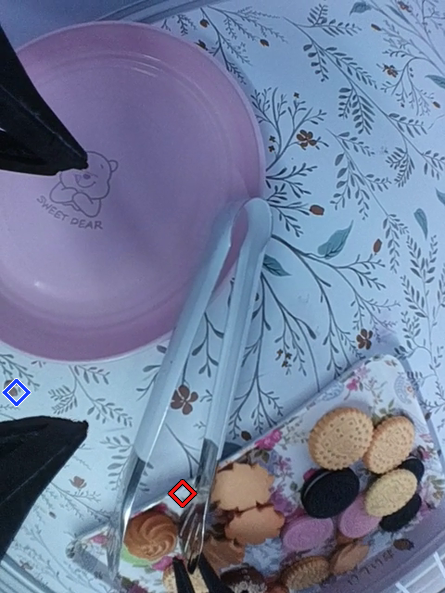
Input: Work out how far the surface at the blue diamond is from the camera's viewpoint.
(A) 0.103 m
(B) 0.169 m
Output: B
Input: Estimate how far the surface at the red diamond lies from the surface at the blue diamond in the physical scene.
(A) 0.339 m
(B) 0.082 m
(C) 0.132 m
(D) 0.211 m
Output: C
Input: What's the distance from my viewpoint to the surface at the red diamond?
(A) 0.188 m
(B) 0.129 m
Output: A
